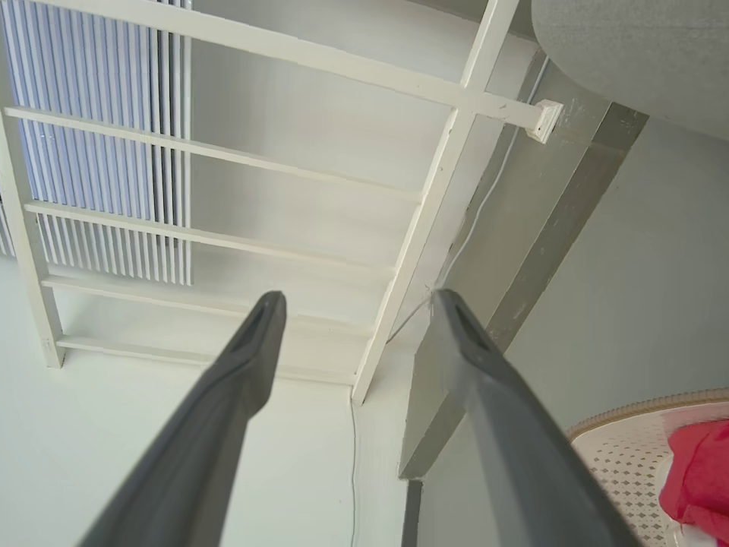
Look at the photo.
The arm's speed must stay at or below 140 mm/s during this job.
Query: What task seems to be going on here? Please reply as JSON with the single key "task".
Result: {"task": "possibly handling laundry or fabric items with a basket"}
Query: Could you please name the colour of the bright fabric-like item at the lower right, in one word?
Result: Red
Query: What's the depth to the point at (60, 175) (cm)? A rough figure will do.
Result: 80
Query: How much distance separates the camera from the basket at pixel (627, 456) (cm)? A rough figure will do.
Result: 43
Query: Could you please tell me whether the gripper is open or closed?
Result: The gripper is open.
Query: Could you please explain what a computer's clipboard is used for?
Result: A clipboard temporarily holds copied or cut data so that it can be pasted elsewhere.
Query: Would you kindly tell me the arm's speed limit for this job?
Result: The arm's speed limit is 140 mm/s.
